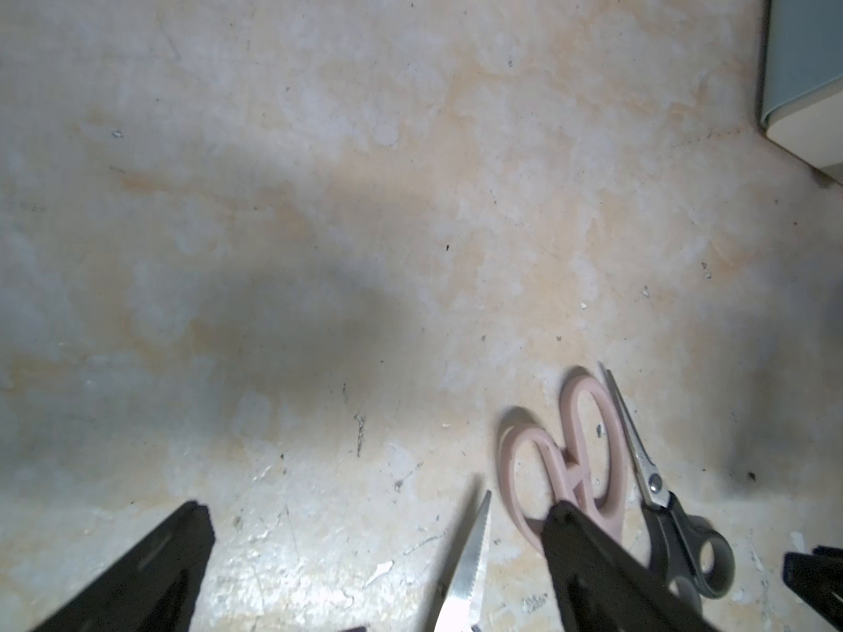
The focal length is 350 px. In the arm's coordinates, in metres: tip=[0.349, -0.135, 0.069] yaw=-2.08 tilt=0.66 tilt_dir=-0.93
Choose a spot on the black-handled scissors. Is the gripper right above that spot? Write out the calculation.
Black-handled scissors: at (682, 536)
Going straight down, the gripper lands at: (349, 461)
Offset right in the image ~ 0.181 m
Offset up in the image ~ -0.049 m
Image right, in the arm's axes = (cos(yaw), sin(yaw)) = (cos(-2.08), sin(-2.08)) = (-0.487, -0.873)
Image up, in the arm's axes = (-sin(yaw), cos(yaw)) = (0.873, -0.487)
Move = offset right * image right + offset up * image up = 0.181 * (-0.487, -0.873) + (-0.049) * (0.873, -0.487) = (-0.131, -0.134) m
New position = tip + move = (0.349, -0.135) + (-0.131, -0.134) = (0.218, -0.269) m
Distance to move = sqrt((-0.131)**2 + (-0.134)**2) = 0.187 m
Lined up (within 0.02 m)? 0.187 >= 0.02, so no
